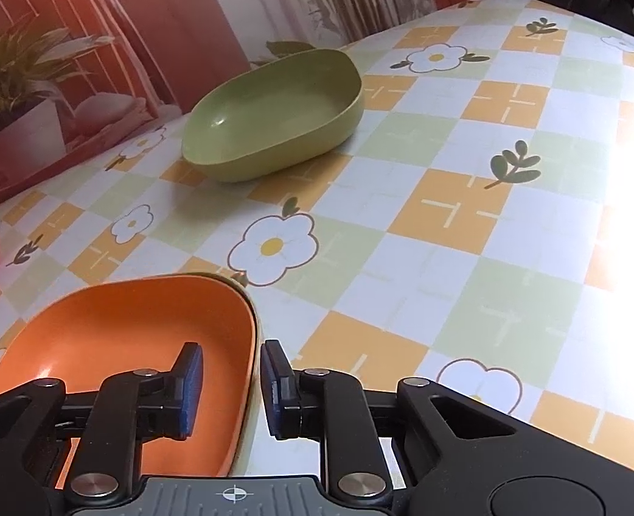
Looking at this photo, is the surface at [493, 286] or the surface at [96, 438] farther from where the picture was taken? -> the surface at [493, 286]
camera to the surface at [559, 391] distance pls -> 6.5 inches
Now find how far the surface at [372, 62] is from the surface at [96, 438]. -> 16.0 inches
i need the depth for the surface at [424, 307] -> 8.4 inches
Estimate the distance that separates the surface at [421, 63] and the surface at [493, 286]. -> 9.6 inches
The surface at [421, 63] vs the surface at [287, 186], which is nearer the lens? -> the surface at [287, 186]
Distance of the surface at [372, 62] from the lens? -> 15.7 inches
